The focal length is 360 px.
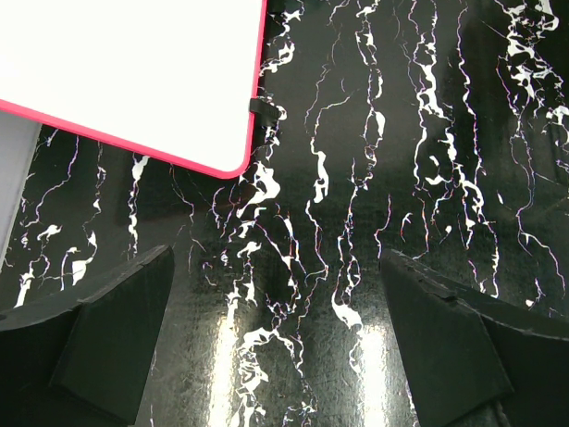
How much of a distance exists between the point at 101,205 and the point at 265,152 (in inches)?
6.49

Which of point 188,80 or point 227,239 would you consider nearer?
point 188,80

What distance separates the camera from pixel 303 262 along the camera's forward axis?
0.32 meters

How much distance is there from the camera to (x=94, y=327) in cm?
8.7

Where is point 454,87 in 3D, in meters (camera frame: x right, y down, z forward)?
(0.175, -0.130, 0.370)

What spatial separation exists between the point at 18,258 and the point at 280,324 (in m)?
0.25

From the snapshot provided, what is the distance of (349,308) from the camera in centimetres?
31.2

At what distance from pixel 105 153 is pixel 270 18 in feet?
0.75

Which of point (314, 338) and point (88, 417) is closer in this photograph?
point (88, 417)

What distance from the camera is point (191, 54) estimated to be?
12.06 inches

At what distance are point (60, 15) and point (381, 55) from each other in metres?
0.29

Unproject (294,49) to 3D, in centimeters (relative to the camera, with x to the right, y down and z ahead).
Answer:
(1.1, -17.6, 38.6)

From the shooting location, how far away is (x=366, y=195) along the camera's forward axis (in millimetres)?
340

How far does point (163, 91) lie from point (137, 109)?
0.03 metres

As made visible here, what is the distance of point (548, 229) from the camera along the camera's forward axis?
32.8 centimetres

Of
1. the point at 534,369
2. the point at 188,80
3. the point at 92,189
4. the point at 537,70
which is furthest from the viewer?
the point at 537,70

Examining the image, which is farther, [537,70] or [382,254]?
[537,70]

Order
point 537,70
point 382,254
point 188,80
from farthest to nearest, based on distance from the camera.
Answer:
point 537,70
point 382,254
point 188,80

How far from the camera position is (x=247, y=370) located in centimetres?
30.0

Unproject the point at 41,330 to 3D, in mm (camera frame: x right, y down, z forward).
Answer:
(-47, 22, 68)

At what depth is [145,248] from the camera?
32.9 cm

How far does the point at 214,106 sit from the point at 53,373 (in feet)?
0.89

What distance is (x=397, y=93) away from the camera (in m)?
0.37
